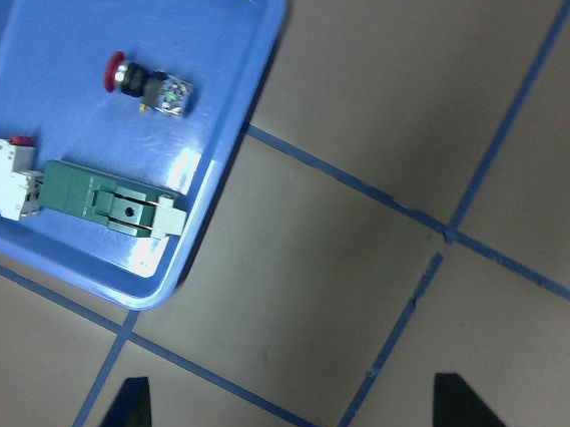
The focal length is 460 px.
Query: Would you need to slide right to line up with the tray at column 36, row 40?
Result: no
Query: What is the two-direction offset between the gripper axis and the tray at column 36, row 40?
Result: left 22.0 cm / up 19.3 cm
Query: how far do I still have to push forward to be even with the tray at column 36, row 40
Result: 30.2 cm
